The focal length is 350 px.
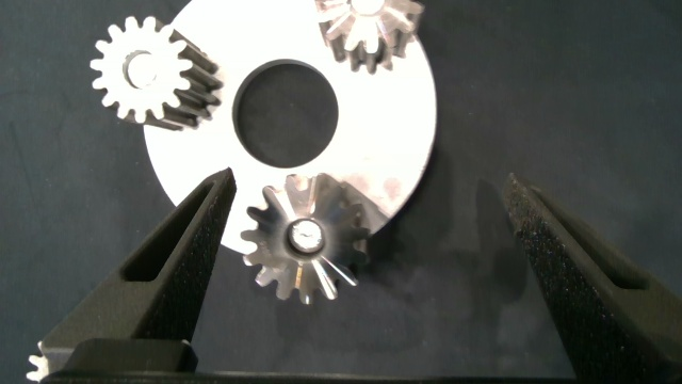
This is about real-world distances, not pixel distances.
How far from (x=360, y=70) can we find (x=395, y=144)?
0.04 m

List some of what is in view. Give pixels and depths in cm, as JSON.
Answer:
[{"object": "disc", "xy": [404, 117], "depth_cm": 16.3}, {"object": "mounted straight-toothed gear", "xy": [144, 73], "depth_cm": 14.0}, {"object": "larger gear", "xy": [306, 237], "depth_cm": 13.7}, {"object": "slightly smaller star-toothed gear", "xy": [369, 27], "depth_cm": 13.8}]

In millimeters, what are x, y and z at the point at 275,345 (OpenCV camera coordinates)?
(-33, 78, 174)

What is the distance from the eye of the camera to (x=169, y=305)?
76 mm

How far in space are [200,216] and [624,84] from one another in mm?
193

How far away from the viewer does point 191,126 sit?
16.3 centimetres

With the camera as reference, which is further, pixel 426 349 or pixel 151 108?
pixel 426 349

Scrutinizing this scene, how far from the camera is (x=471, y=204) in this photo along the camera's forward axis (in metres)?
0.17

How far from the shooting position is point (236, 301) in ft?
0.57

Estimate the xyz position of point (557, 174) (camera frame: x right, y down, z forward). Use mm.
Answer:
(103, -8, 163)

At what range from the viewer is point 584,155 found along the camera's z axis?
162 millimetres

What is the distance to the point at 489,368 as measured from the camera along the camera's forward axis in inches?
6.65

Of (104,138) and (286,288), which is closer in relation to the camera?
(286,288)

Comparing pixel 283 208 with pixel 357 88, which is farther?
pixel 357 88

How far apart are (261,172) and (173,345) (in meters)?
0.11

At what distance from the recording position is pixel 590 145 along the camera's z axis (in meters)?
0.16

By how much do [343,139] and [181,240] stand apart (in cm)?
9.5

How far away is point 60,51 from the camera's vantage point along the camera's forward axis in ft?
0.57
